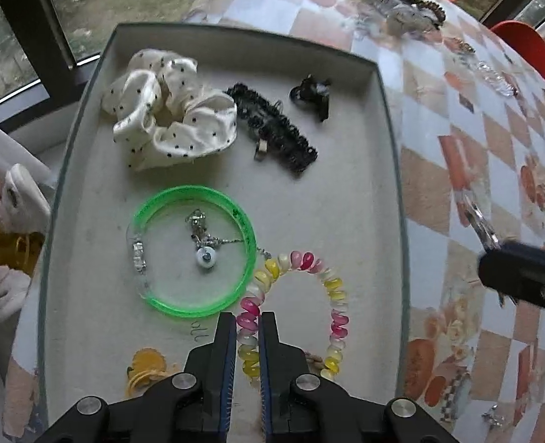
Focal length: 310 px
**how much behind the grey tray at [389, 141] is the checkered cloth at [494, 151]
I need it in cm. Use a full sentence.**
The camera's distance to the checkered cloth at [494, 151] is greater than its distance to the grey tray at [389, 141] by 8.7 cm.

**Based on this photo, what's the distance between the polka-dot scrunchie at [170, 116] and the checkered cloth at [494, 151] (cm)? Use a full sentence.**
The vector from the polka-dot scrunchie at [170, 116] to the checkered cloth at [494, 151] has a length of 35.5 cm.

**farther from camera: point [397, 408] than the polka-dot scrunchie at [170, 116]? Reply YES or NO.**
NO.

